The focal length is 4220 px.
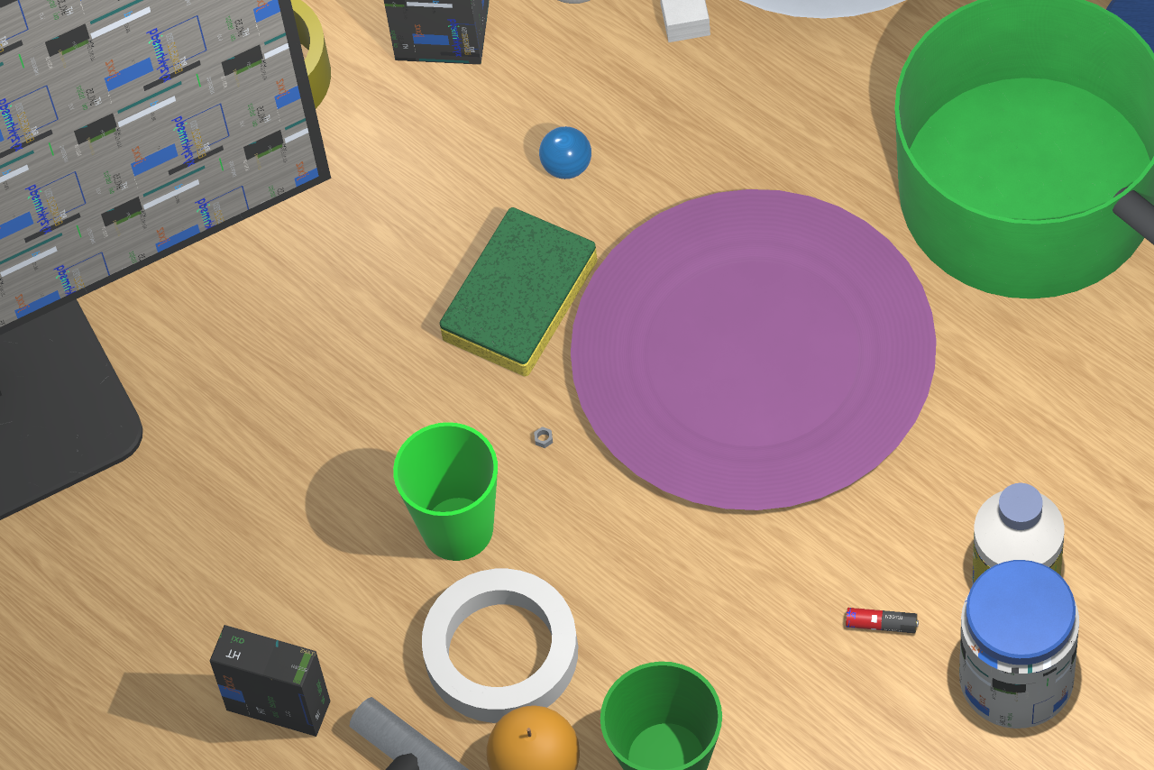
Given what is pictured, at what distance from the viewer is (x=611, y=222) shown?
318.3cm

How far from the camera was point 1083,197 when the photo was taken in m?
3.161

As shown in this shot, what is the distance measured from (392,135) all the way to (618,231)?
0.196 metres

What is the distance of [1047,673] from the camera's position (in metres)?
2.886

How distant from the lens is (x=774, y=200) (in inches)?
124.67

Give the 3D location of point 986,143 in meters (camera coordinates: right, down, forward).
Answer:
(0.310, -0.182, 3.189)

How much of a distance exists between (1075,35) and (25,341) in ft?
2.682

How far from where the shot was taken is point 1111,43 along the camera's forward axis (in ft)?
10.277

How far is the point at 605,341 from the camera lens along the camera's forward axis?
3.121 meters

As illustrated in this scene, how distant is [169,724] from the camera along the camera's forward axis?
118.53 inches

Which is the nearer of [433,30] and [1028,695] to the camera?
[1028,695]

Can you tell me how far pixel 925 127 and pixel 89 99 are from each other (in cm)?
68.3

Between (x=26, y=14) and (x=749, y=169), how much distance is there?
66.5 cm

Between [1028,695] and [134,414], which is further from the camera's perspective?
[134,414]

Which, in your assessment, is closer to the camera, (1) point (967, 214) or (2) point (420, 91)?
(1) point (967, 214)

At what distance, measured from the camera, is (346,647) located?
303.0 centimetres

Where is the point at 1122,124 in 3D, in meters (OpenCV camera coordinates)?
(0.413, -0.197, 3.189)
